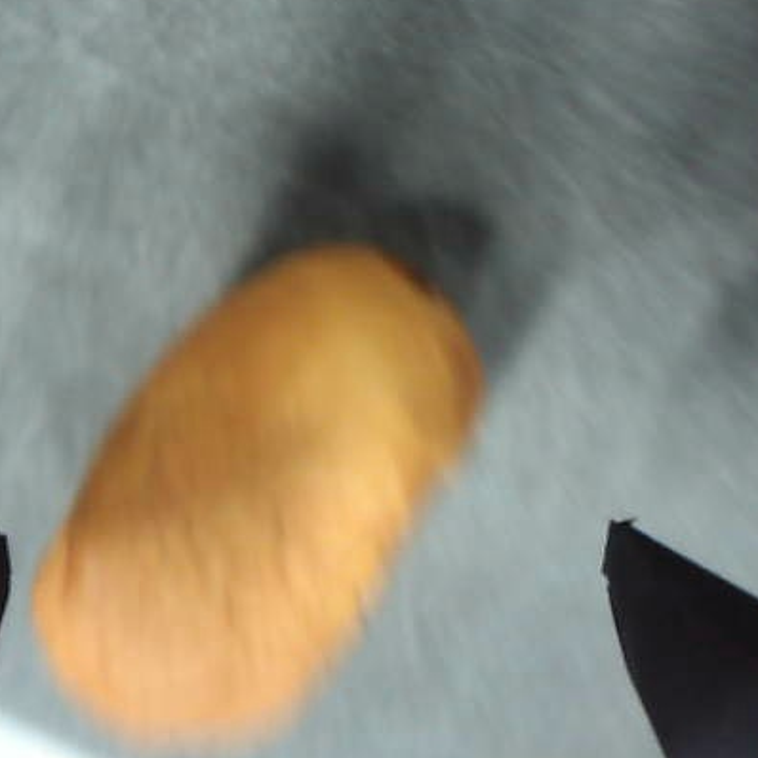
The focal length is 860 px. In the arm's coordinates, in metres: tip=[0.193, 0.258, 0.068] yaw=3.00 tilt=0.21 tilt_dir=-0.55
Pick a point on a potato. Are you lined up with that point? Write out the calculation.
Potato: at (263, 488)
Going straight down, the gripper lands at: (314, 553)
Error right in the image ≈ -0.007 m
Error up in the image ≈ 0.010 m
Image right, in the arm's axes = (cos(yaw), sin(yaw)) = (cos(3.00), sin(3.00)) = (-0.990, 0.141)
Image up, in the arm's axes = (-sin(yaw), cos(yaw)) = (-0.141, -0.990)
Move = error right · image right + error up · image up = -0.007 · (-0.990, 0.141) + 0.010 · (-0.141, -0.990) = (0.006, -0.011) m
New position = tip + move = (0.193, 0.258) + (0.006, -0.011) = (0.199, 0.247) m
Length of the move = √(0.006² + (-0.011)²) = 0.013 m
Lined up (within 0.02 m)? 0.013 < 0.02, so yes
